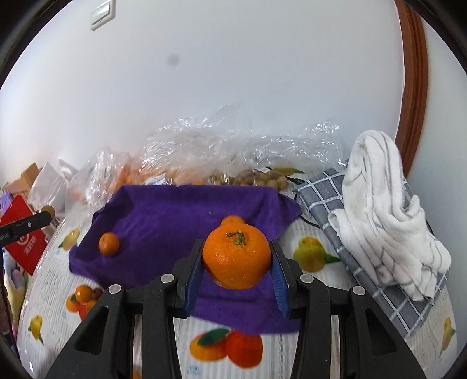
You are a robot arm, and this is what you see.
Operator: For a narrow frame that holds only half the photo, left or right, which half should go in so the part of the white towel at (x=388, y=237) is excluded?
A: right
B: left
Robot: B
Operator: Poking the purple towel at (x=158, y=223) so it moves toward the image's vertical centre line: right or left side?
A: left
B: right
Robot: A
